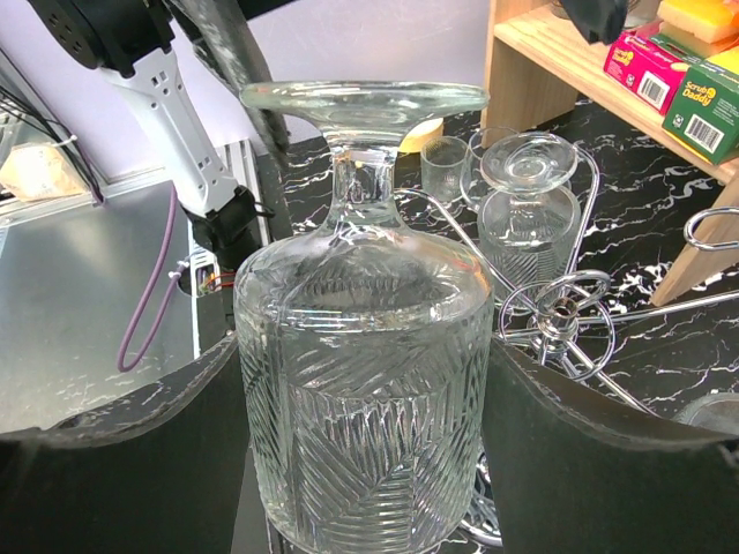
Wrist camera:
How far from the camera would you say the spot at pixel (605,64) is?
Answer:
Somewhere near 517 millimetres.
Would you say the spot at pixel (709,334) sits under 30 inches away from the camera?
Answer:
yes
